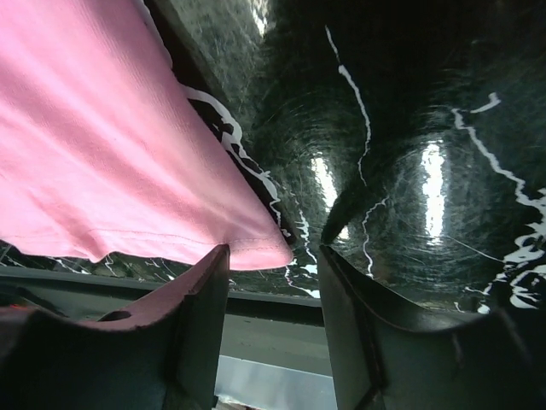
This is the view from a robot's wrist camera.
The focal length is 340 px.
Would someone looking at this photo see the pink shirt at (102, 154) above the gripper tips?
Yes

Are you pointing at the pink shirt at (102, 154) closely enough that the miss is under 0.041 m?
No

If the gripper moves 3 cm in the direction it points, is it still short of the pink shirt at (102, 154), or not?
No

